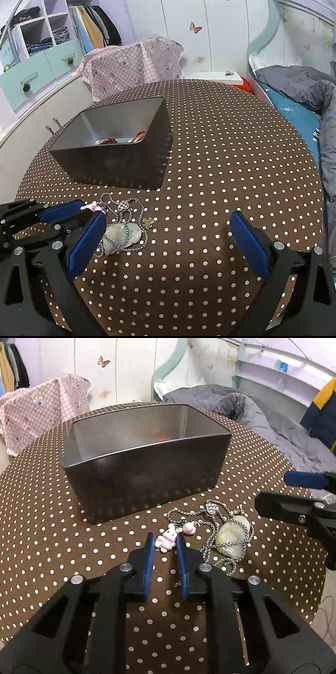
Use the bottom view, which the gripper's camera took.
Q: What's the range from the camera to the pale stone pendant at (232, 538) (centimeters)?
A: 12.4 centimeters.
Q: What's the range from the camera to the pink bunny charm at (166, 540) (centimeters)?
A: 12.6 centimeters.
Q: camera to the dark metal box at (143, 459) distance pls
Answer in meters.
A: 0.106 meters.
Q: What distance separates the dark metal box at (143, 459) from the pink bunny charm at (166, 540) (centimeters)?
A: 6.4 centimeters.
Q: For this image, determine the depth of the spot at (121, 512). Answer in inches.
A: 5.4 inches.
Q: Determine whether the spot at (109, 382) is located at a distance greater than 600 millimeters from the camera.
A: Yes.
